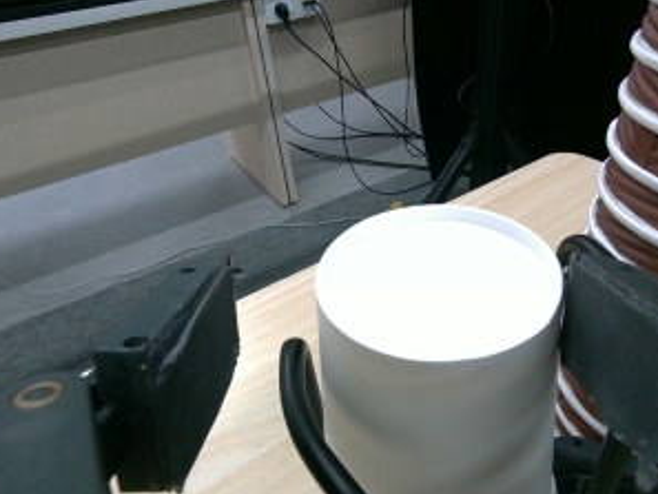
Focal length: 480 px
Operator: How far apart are the point @ x=437, y=315 and pixel x=89, y=266 in real space, point to point?
Robot: Somewhere around 1675 millimeters.
Operator: Am I right that the point @ x=437, y=315 is closer to the camera than pixel x=650, y=187, or not? (Y/N)
Robot: Y.
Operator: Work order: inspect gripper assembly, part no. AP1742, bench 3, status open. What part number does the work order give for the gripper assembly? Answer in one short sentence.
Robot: The part number is AP1742.
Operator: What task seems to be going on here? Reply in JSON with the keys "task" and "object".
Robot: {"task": "grasping or releasing an object", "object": "white cylinder"}
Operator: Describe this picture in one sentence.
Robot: A dark two-fingered gripper is positioned around a white cylindrical object over a light wooden table, with a brown and white ribbed object on the right and a desk and loose black cables in the background.
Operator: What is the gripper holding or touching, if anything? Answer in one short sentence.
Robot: Its right finger seems to be touching or very close to a white cylindrical object, while the left finger is clear of it.
